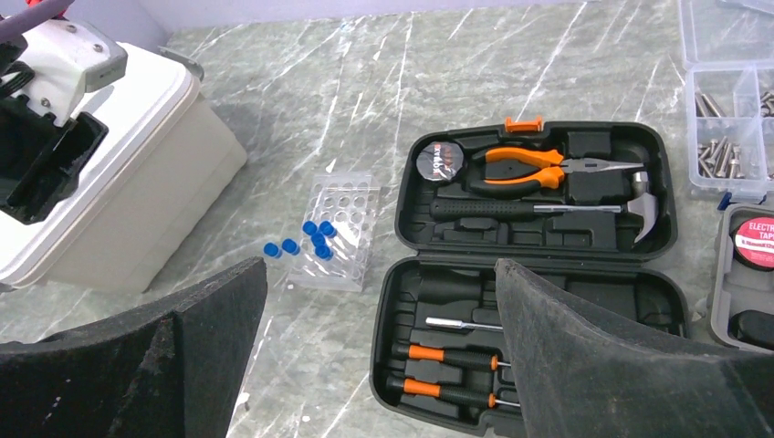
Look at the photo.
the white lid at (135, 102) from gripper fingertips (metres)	0.447
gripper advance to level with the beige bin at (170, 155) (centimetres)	27.3
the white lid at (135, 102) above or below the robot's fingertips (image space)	above
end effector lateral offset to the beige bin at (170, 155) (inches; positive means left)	10.2
